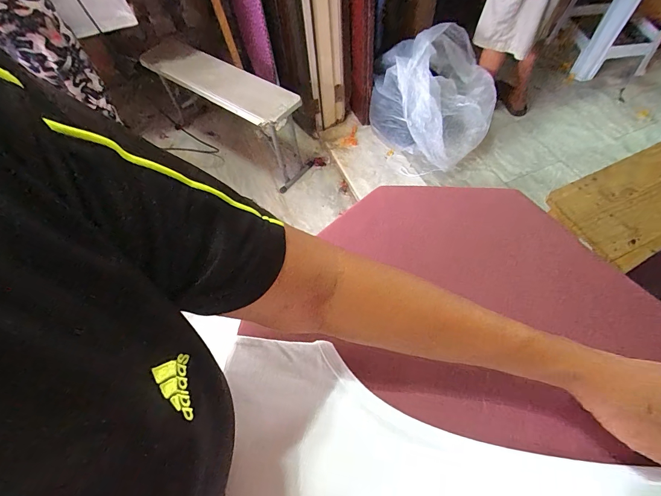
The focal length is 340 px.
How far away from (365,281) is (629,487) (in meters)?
0.263

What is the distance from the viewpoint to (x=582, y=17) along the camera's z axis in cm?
187.5

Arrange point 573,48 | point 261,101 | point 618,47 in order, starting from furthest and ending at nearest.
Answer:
point 573,48 → point 618,47 → point 261,101

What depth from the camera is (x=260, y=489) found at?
29.7 cm

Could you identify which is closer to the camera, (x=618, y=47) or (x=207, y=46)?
(x=207, y=46)

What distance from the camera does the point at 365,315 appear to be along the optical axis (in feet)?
0.918

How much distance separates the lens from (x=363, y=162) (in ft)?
5.521

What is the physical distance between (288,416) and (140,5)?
65.39 inches

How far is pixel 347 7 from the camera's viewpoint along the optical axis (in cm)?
125.2

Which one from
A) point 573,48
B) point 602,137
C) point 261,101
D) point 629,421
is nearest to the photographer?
point 629,421

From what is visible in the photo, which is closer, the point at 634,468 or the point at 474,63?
the point at 634,468

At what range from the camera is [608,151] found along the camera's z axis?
1.489 metres

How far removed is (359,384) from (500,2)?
5.428ft

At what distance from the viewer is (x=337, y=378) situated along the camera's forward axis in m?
0.336

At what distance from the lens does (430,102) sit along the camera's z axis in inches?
51.10

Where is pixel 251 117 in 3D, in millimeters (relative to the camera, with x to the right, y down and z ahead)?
(-305, -499, 1289)

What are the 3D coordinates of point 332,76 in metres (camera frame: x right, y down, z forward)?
(0.007, -0.789, 1.548)

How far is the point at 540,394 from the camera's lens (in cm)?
31.2

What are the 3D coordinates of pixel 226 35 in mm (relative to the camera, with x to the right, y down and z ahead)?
(-463, -944, 1495)

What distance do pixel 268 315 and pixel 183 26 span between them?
166.2 cm

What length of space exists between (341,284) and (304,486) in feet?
0.608

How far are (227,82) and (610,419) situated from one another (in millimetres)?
1626

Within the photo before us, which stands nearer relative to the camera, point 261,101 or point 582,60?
point 261,101
